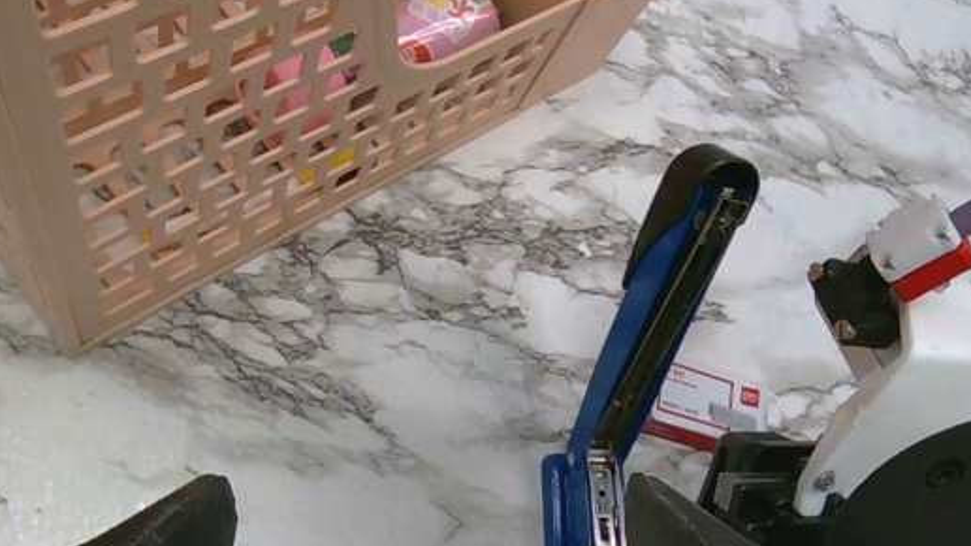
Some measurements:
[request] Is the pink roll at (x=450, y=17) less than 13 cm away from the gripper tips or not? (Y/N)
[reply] N
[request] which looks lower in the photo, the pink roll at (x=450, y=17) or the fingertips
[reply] the fingertips
